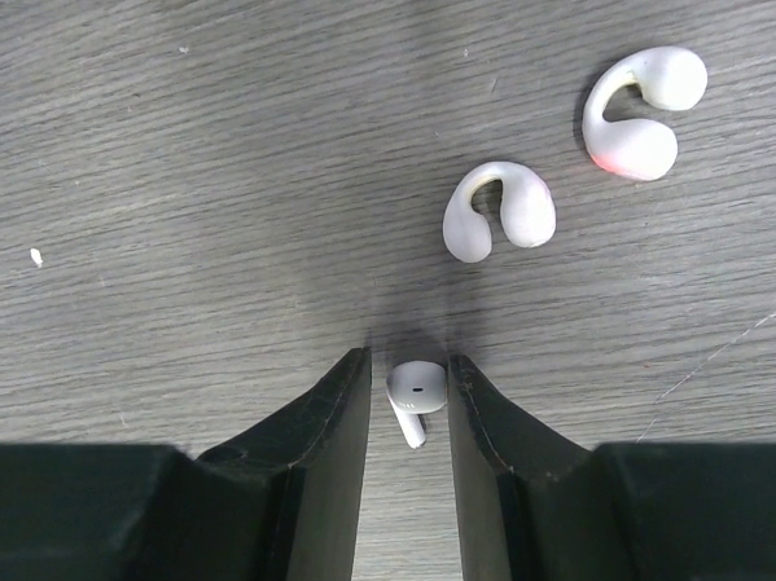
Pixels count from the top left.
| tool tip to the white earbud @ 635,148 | 3.3 inches |
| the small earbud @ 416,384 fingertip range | 0.2 inches |
